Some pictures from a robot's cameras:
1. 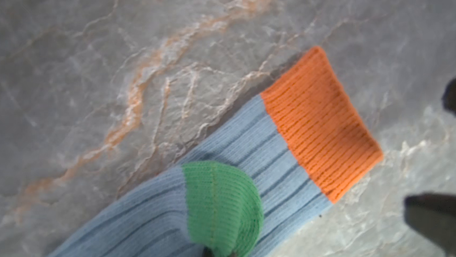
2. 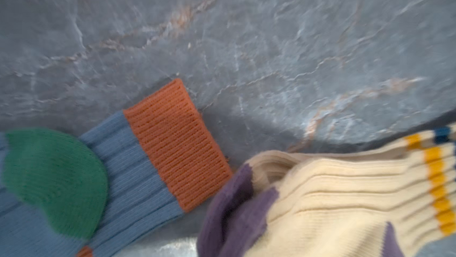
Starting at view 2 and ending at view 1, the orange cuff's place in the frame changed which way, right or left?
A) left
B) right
B
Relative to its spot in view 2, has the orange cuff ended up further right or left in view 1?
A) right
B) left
A
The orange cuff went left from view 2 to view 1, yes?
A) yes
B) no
B
